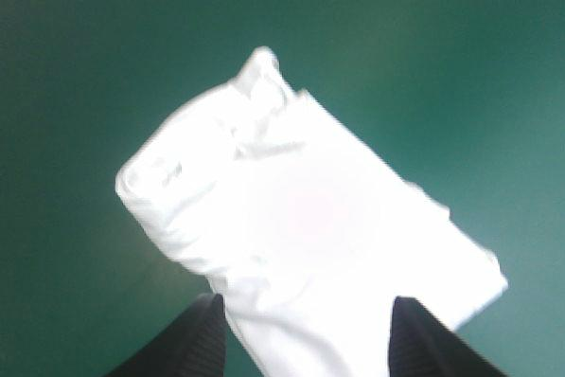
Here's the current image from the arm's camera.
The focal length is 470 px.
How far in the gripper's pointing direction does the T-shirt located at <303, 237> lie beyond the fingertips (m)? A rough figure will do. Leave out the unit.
0.22
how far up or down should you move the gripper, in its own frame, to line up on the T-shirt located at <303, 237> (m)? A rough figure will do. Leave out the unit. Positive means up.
-0.08
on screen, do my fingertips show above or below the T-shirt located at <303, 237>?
below
